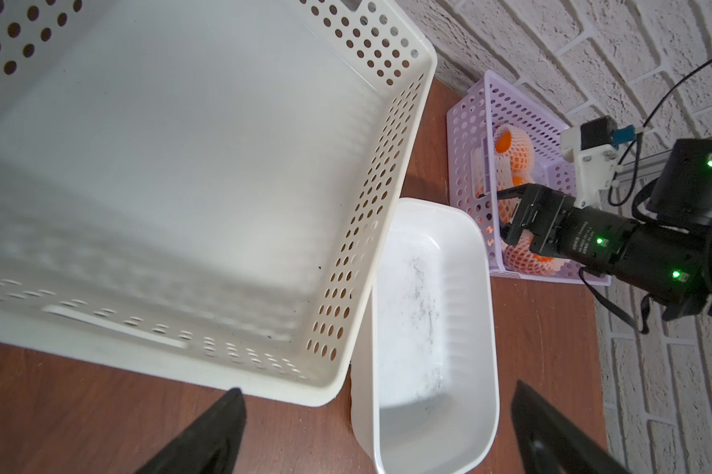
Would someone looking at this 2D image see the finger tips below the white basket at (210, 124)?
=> Yes.
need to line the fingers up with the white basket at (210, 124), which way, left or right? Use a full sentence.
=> To reach the white basket at (210, 124), the hand has to go left.
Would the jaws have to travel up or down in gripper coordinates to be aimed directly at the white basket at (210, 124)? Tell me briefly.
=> Shift up.
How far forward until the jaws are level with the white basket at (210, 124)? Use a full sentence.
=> The white basket at (210, 124) lies ahead of the gripper tips, along the gripper axis, by 196 millimeters.
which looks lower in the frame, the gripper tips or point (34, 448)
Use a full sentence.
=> Point (34, 448) is lower in the frame.
